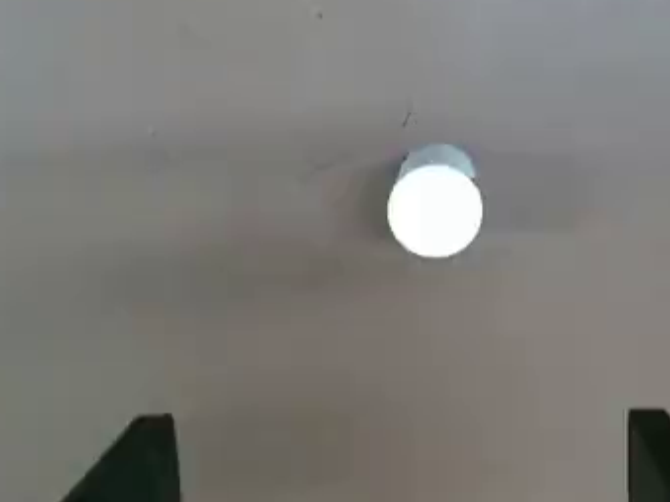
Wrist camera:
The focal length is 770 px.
* **the white lid at x=437, y=202 span across:** 5.6cm
* **distance camera to the white lid at x=437, y=202:** 46.1cm
